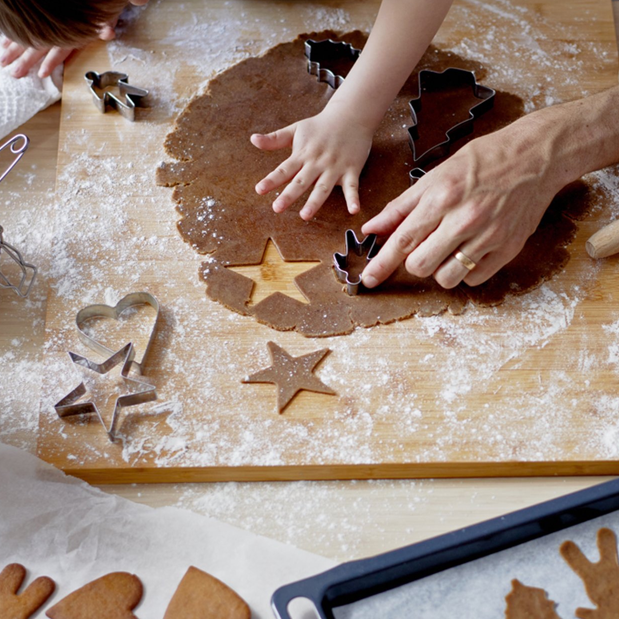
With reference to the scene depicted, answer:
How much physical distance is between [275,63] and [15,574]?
746mm

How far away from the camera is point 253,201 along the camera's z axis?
1.08 metres

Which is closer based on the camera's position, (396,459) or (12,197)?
(396,459)

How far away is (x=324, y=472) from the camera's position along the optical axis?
876 mm

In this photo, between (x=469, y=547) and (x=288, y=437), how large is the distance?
0.72ft

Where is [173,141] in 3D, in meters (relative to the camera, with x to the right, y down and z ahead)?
(-0.18, -0.22, 1.13)

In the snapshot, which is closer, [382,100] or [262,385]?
[262,385]

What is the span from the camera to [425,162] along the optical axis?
3.62ft

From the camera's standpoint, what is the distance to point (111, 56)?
1.22 meters

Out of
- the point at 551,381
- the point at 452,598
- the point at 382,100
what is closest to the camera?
the point at 452,598

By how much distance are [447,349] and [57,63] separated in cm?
67

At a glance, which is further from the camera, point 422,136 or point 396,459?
point 422,136

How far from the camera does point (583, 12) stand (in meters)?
1.24

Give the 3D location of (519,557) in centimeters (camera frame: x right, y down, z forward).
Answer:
(20, 23, 79)

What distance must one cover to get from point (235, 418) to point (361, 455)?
140mm

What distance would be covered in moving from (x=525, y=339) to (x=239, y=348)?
32cm

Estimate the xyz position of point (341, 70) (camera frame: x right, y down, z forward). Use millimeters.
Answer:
(44, -327, 1187)

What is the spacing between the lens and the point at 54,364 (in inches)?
37.6

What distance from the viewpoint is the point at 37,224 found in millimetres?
1082

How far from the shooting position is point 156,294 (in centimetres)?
100

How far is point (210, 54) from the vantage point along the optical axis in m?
1.22

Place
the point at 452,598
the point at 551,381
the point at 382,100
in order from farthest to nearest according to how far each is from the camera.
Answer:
the point at 382,100 > the point at 551,381 > the point at 452,598

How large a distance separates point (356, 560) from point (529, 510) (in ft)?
0.55
